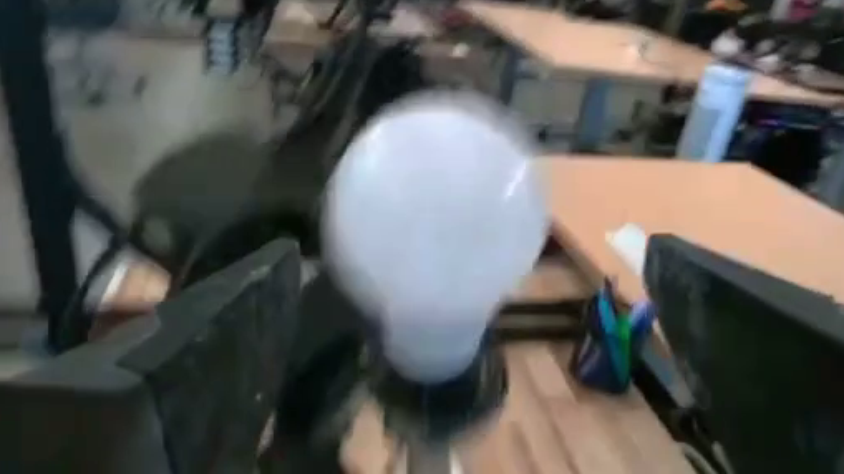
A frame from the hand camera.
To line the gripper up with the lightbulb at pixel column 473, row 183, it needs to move 4 mm to the right.
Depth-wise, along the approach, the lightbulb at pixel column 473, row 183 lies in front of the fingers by 36 mm.
